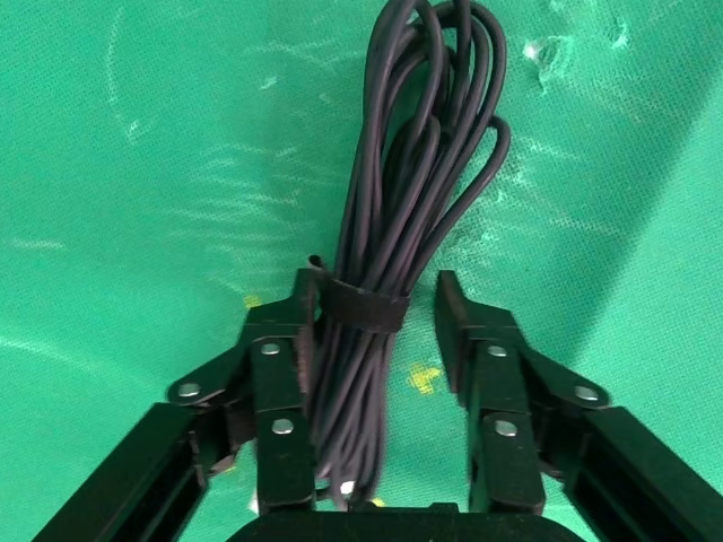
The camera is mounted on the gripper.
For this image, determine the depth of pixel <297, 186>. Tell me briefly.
16.4 cm, roughly.
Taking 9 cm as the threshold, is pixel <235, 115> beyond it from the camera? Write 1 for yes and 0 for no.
1
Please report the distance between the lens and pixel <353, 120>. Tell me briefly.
Roughly 15.9 cm from the viewpoint.
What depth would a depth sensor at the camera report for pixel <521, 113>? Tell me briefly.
I'd estimate 15.8 cm.
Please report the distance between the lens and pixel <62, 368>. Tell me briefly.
Pixel <62, 368> sits about 18.0 cm away.
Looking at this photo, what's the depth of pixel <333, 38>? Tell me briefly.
It's roughly 15.4 cm from the lens.
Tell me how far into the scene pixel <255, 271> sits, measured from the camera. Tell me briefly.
That's 17.1 cm.
